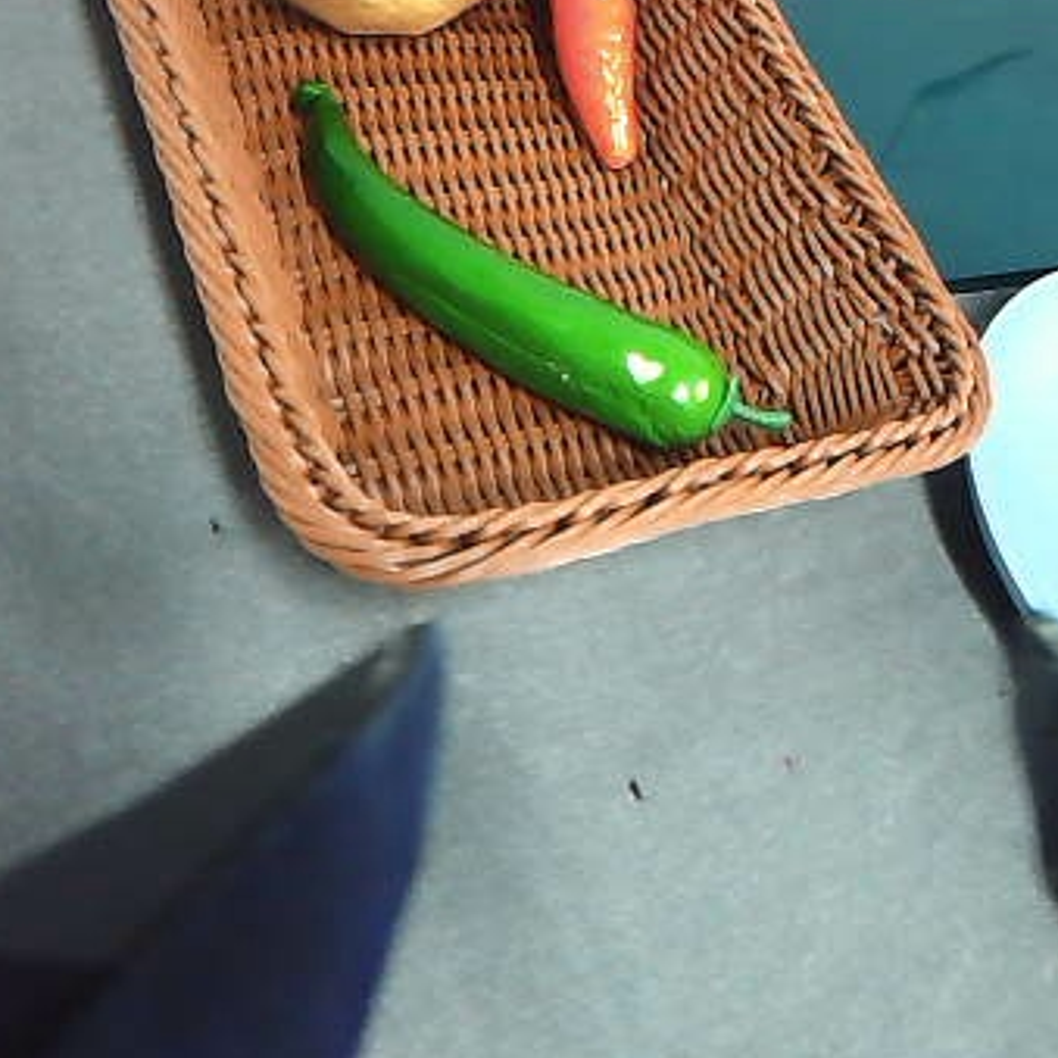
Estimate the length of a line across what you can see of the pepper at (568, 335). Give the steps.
Actual size ~ 14.0 cm
Edges: (306, 155), (715, 436)
Apparent size = sqrt((715 - 306)**2 + (436 - 155)**2) = 496 px
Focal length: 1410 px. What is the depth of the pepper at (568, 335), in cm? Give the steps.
Distance from the camera = focal length * actual size / apparent size = 1410 * 14.0 / 496 = 39.8 cm
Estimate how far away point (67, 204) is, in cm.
38.9
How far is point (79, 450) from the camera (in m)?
0.350
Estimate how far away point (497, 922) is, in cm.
32.0
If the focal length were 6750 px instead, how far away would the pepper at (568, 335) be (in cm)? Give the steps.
Distance from the camera = focal length * actual size / apparent size = 6750 * 14.0 / 496 = 190.5 cm
